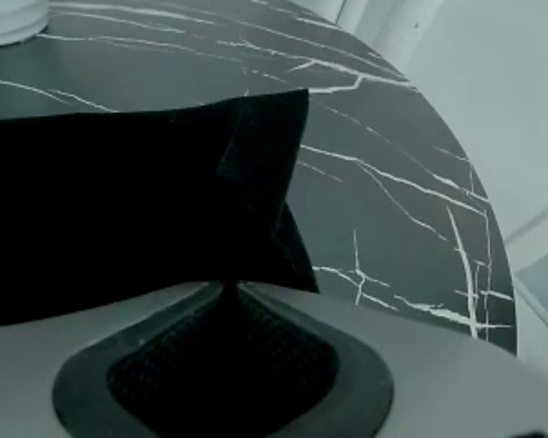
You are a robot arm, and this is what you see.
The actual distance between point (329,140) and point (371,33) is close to 19 inches.
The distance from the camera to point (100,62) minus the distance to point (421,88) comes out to -15 inches.
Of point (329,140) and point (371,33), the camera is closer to point (329,140).
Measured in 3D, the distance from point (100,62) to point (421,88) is 25 inches.
